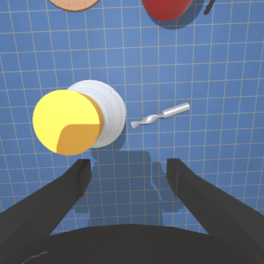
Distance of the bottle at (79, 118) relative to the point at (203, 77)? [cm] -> approx. 21.6 cm
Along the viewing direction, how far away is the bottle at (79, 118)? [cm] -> approx. 6.3 cm
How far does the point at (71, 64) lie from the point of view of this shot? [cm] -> approx. 20.5 cm
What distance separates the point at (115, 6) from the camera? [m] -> approx. 0.193 m
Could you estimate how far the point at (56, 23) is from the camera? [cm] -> approx. 19.4 cm
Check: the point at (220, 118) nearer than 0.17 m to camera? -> no
